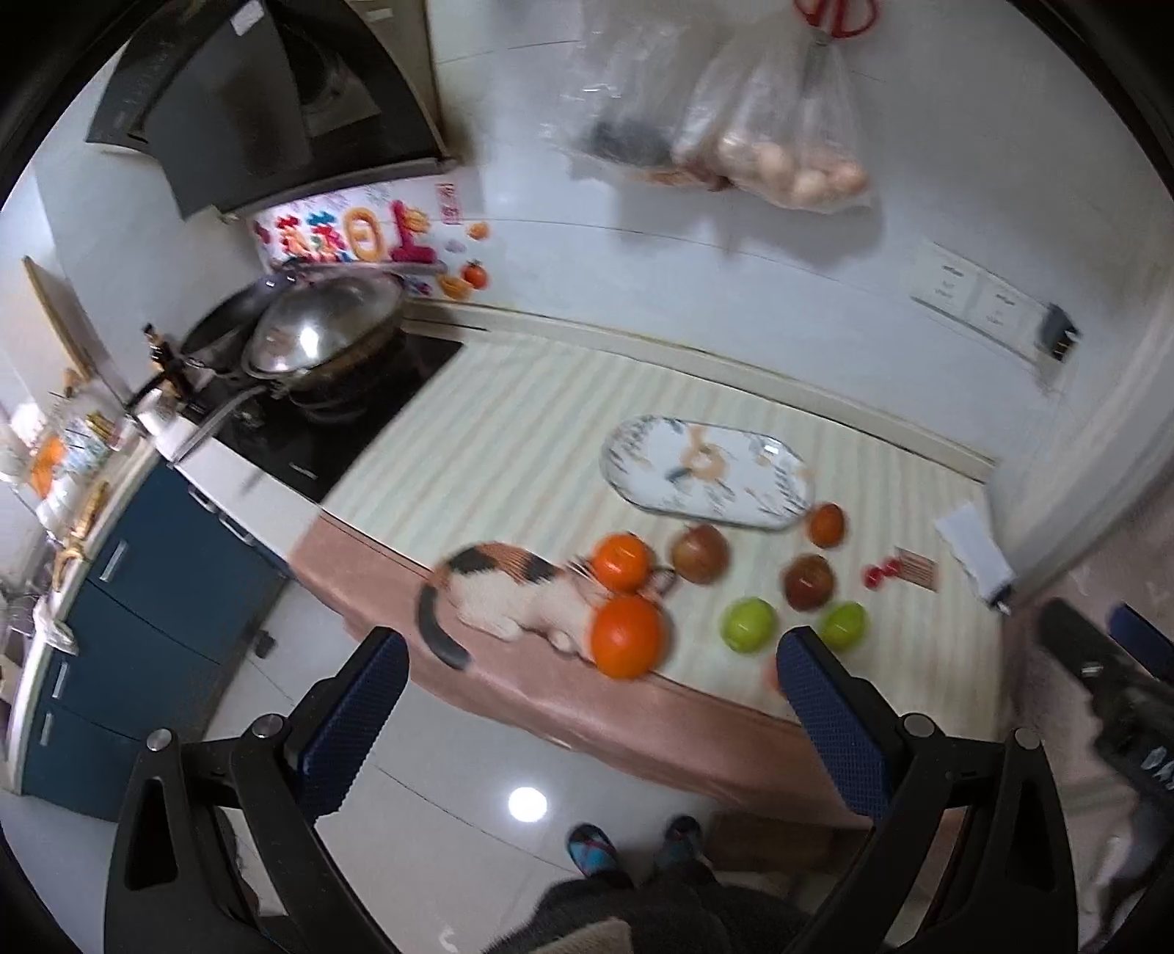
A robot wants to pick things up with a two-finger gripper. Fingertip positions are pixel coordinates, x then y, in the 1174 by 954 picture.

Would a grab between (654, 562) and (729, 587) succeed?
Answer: No

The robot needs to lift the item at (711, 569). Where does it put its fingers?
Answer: [[660, 547], [733, 572]]

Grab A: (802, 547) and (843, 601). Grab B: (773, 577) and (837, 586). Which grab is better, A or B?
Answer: B

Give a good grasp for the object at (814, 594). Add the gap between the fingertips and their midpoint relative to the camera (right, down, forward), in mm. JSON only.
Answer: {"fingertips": [[786, 558], [829, 613]], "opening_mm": 80, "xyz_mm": [240, 97, 449]}

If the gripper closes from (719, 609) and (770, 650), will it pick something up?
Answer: Yes

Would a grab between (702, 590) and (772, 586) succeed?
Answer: No

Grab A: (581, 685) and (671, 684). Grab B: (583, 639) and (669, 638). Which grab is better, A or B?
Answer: B

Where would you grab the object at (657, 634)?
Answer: [[580, 635], [671, 645]]

